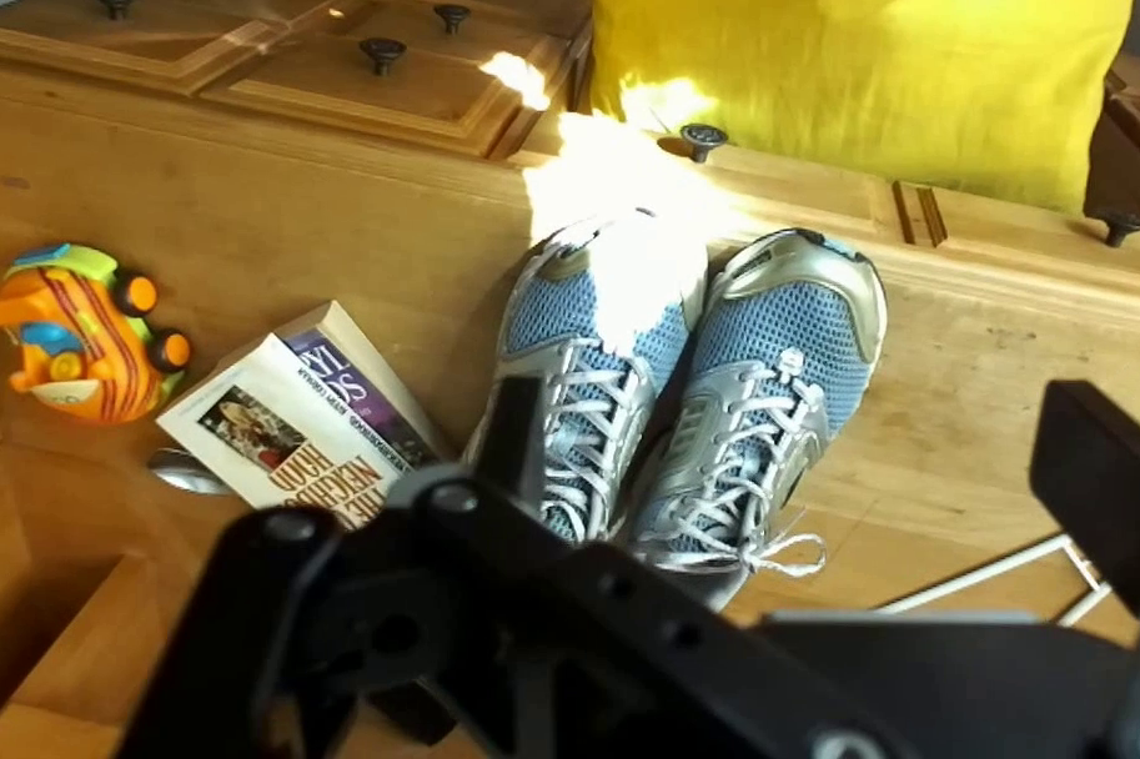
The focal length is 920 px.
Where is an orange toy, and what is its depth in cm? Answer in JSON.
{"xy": [88, 341], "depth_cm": 55.9}
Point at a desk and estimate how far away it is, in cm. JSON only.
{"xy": [970, 408], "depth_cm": 55.0}
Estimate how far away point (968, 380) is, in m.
0.54
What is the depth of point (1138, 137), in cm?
83.8
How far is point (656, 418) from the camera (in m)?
0.56
